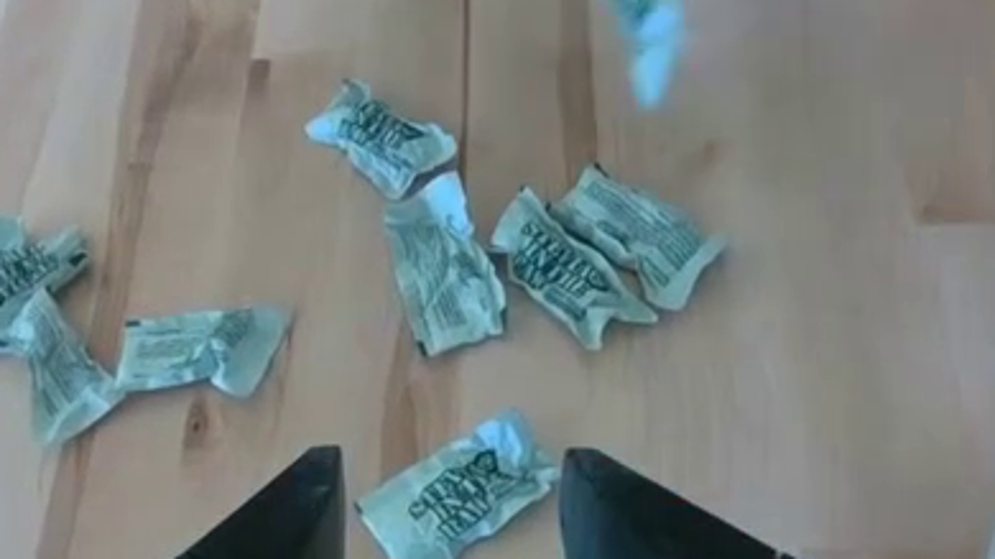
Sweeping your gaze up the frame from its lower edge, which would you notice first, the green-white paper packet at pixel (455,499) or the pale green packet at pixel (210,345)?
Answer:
The green-white paper packet
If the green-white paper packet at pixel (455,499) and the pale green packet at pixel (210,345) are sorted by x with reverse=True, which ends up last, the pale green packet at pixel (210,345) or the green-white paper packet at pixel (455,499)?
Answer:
The pale green packet
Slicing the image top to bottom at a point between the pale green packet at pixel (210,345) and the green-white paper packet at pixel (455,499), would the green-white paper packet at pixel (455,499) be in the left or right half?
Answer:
Right
